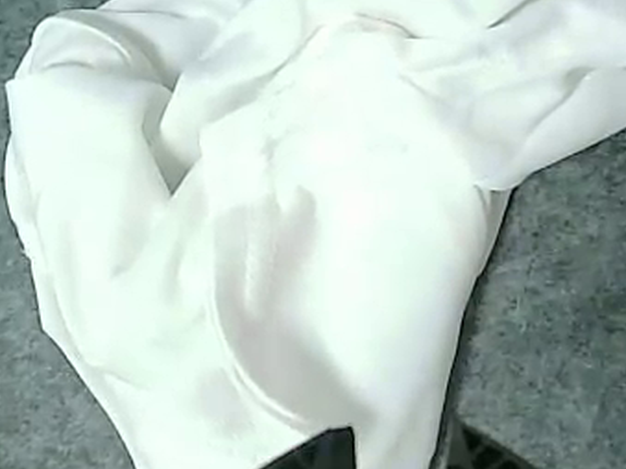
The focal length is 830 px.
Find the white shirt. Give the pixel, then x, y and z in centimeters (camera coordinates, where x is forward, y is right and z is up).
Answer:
(279, 218), at (21.8, -0.8, 0.4)

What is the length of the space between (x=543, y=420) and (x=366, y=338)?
59 mm

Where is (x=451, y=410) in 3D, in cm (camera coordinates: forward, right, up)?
(23.5, 4.0, -5.1)

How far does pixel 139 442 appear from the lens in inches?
9.22

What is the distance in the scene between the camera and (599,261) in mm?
229

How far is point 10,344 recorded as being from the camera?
0.913 feet

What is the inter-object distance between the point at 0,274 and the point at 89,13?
0.087 m

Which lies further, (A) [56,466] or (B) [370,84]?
(A) [56,466]

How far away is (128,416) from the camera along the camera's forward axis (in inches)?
9.43

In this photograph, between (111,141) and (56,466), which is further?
(56,466)

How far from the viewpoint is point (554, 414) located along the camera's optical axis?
0.744 feet

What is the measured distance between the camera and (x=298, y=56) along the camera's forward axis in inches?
8.57

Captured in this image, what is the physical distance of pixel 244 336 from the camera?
0.205 m

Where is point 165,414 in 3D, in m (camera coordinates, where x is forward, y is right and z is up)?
(0.220, -0.038, -0.047)

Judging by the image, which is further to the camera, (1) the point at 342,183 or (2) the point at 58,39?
(2) the point at 58,39

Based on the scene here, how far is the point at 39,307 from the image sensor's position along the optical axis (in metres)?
0.277

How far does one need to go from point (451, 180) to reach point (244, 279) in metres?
0.058

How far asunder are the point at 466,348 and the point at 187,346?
0.260 feet
